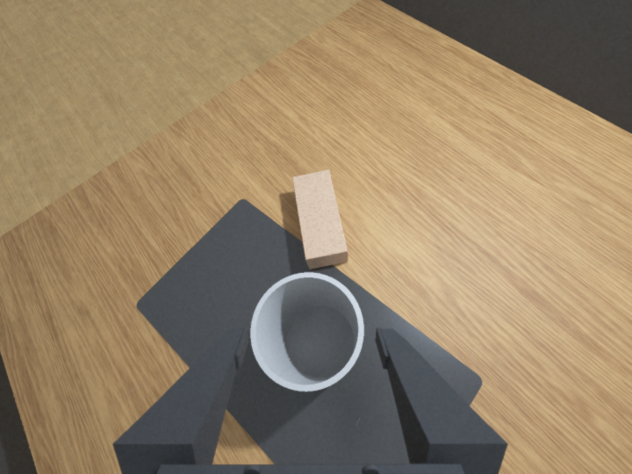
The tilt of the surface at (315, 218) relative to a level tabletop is 0°.
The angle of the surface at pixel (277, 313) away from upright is 1°.
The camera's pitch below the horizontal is 65°.
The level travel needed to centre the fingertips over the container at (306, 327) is 2.5 centimetres.
